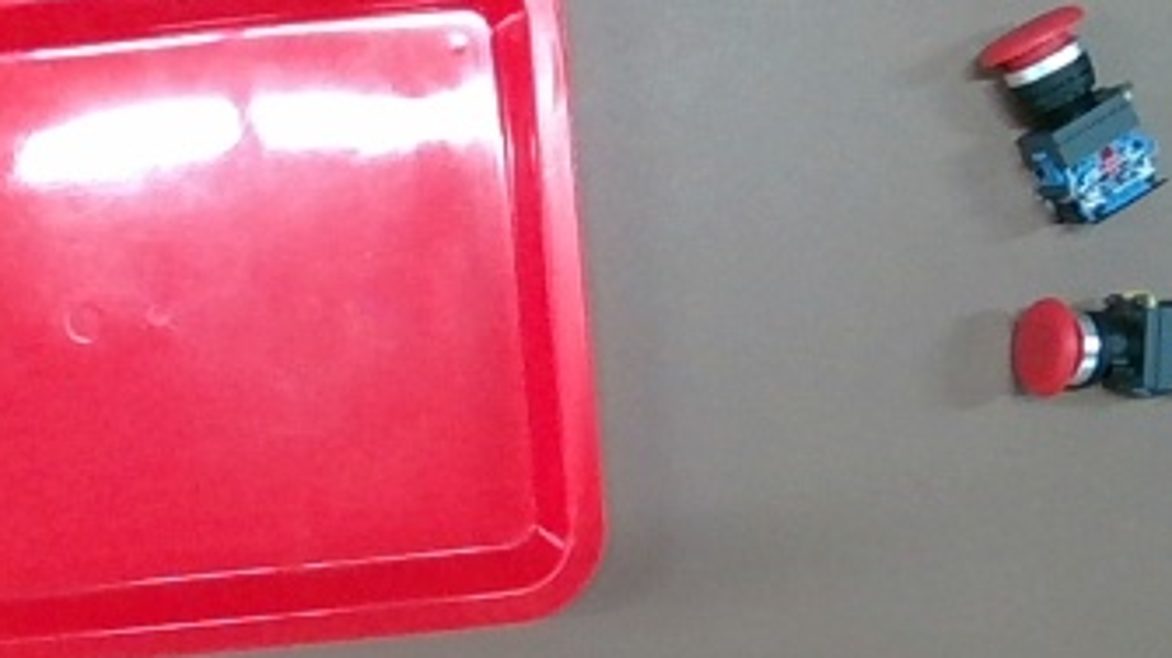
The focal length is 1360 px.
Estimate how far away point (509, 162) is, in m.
0.53
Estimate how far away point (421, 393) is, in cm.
54.4
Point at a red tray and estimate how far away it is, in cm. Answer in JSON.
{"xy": [148, 309], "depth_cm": 53.9}
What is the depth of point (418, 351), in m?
0.54
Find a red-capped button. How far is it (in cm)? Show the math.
Location: (1058, 344)
Endpoints: (1054, 299), (1054, 393)
Size in the image = 393 - 299 = 94 px
Physical size ≈ 3.6 cm
Distance from the camera = focal length · physical size / size in the image = 1360 · 3.6 / 94 = 52.1 cm
